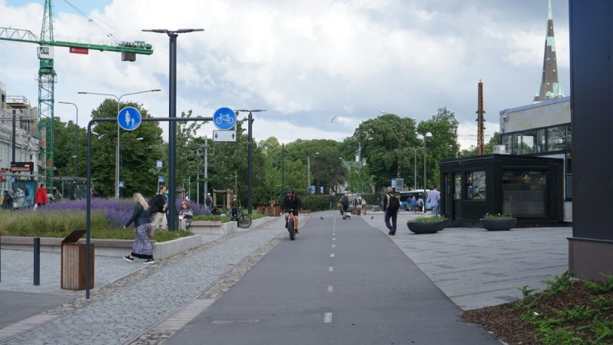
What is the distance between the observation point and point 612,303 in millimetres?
8366

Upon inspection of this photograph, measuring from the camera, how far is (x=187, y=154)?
45.0 metres

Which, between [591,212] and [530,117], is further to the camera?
[530,117]

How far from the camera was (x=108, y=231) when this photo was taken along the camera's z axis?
2137 centimetres

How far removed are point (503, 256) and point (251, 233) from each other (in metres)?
16.2

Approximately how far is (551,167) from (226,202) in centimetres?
2929

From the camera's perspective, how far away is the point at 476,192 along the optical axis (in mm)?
31504

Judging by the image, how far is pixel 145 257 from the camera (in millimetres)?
18131

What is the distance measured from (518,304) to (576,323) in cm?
148

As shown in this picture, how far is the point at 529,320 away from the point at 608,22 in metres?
4.89

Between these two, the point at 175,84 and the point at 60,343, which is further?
the point at 175,84

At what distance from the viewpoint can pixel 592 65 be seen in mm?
11245

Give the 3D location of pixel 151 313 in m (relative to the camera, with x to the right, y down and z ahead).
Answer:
(-2.17, 1.98, 10.47)

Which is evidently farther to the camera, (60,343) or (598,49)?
(598,49)

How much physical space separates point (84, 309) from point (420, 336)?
525 centimetres

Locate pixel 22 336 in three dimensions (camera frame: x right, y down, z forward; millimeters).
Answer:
(-3326, 1917, 8752)

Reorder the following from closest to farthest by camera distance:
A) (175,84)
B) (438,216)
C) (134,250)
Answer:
1. (134,250)
2. (175,84)
3. (438,216)

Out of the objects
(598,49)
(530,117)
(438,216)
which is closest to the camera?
(598,49)

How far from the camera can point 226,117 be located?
23882 millimetres

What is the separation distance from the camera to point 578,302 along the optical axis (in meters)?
8.93

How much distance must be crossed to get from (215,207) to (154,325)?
100 ft

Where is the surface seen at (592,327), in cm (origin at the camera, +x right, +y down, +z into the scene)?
(290, 157, 760)

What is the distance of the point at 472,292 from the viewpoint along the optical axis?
12.0 m
